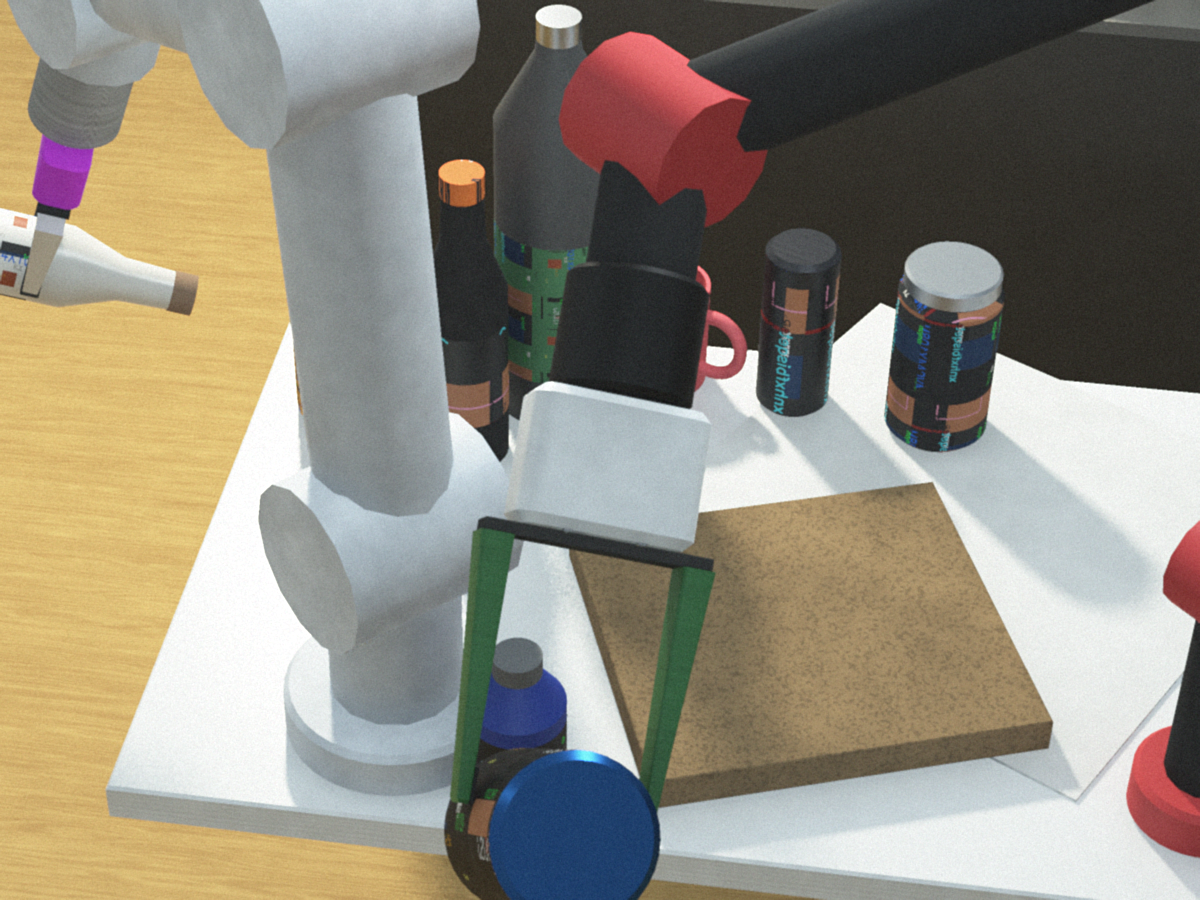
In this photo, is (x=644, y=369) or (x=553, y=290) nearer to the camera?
(x=644, y=369)

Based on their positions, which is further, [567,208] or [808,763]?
[567,208]

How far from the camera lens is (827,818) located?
1.547m

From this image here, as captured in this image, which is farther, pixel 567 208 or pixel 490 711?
pixel 567 208

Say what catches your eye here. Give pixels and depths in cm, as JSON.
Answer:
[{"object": "bottle", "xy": [472, 307], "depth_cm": 170.9}]

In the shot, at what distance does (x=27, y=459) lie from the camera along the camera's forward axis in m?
2.792

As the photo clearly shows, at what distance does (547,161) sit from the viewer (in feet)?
5.560

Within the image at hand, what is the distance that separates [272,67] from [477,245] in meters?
0.440

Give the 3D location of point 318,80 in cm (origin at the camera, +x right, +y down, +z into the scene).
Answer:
(-14.0, -18.4, 127.3)

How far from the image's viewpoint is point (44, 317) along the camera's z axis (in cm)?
299.5

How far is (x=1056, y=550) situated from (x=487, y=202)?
0.670m

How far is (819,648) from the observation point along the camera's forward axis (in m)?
1.624

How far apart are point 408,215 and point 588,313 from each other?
26.8 centimetres

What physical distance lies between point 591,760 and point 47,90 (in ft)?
2.614

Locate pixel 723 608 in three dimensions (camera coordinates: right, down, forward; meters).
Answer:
(0.080, 0.103, 1.652)

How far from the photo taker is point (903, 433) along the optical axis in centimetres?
181.5

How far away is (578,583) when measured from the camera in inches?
66.96

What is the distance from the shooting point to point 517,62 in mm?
2100
